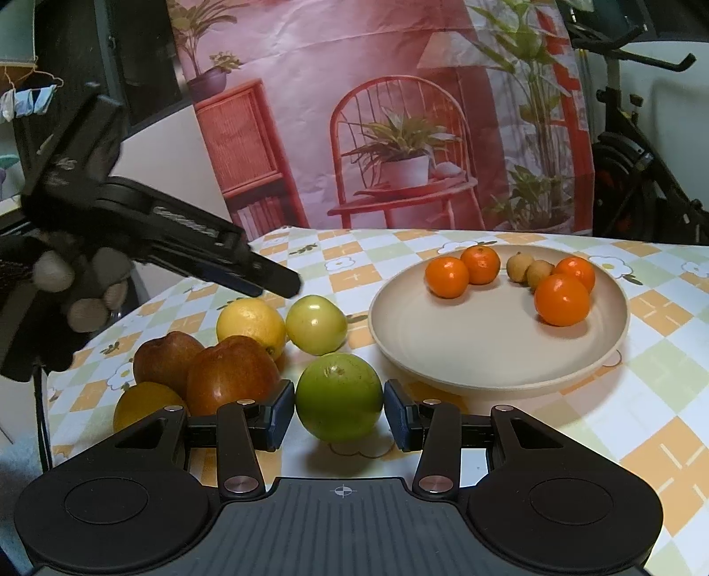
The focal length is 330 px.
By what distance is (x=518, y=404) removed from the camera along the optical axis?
0.162 m

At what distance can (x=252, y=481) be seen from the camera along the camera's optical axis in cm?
5.9

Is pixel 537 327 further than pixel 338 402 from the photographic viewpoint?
Yes

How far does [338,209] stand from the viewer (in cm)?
90.9

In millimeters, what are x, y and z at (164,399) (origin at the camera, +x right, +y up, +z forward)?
(-110, -56, 182)

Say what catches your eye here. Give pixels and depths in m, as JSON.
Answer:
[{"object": "yellow-green fruit", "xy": [317, 326], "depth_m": 0.240}, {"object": "round green fruit", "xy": [339, 401], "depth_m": 0.126}, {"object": "printed backdrop", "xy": [399, 111], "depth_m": 0.781}, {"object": "lemon", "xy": [251, 324], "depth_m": 0.239}, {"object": "orange-yellow fruit", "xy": [142, 403], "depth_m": 0.172}, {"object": "beige plate", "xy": [488, 355], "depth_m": 0.202}]

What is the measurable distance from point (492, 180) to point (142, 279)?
1.403 m

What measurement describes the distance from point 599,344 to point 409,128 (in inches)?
32.63

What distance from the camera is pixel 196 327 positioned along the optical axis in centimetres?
37.2

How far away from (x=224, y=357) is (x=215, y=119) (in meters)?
0.838

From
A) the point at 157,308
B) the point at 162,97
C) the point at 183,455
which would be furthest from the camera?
the point at 162,97

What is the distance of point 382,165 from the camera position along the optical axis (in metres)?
0.854

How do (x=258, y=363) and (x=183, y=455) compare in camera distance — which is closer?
(x=183, y=455)

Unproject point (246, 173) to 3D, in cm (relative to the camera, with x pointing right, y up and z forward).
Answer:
(-25.8, 37.8, 83.7)

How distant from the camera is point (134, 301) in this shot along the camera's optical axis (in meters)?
1.149

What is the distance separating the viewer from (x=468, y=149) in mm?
836

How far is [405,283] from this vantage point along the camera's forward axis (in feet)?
0.943

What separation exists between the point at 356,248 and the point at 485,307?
0.823 feet
